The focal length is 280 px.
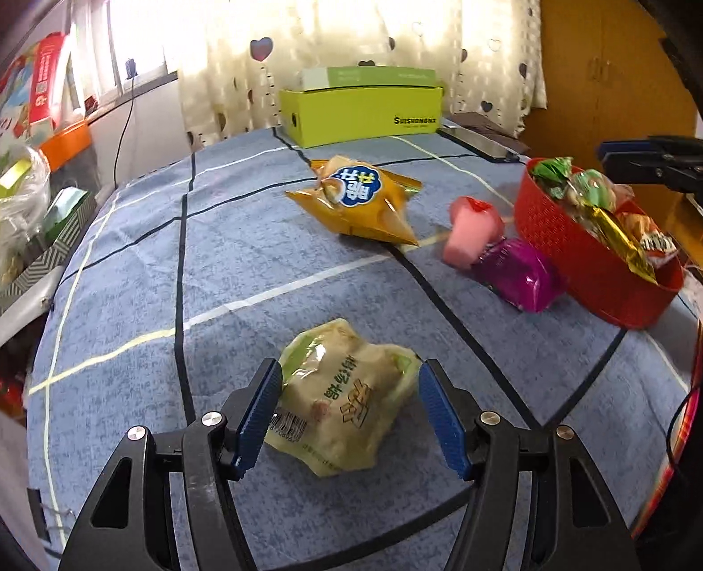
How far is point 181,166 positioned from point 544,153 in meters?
1.205

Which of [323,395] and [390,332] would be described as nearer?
[323,395]

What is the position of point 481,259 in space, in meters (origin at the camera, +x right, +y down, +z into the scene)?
(0.088, -0.018, 0.170)

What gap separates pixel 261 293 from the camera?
0.176 m

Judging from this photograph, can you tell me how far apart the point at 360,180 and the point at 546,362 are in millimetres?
175

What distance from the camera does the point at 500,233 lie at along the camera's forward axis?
0.176 meters

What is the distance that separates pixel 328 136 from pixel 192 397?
402mm

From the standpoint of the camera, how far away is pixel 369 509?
9.0cm

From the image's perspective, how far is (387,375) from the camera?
0.118 m

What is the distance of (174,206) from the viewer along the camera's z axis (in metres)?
0.275

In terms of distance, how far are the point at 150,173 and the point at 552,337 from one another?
2.083ft

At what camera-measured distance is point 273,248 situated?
0.210 meters

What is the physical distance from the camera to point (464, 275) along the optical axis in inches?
7.27

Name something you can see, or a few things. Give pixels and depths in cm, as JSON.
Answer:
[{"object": "pale green snack packet", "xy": [345, 396], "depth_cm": 11.0}, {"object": "yellow bag", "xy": [363, 204], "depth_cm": 18.1}, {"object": "basket", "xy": [573, 258], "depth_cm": 15.5}, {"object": "blue checked cloth", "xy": [126, 272], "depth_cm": 20.0}, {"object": "purple packet", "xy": [520, 275], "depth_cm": 15.0}, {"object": "lime-green box", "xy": [363, 115], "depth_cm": 38.3}]

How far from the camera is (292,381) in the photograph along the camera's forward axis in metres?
0.116

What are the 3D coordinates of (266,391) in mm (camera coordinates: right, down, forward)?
(-32, 39, 93)

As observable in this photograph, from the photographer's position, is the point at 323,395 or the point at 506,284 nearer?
the point at 323,395

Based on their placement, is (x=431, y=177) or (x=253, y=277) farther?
(x=431, y=177)
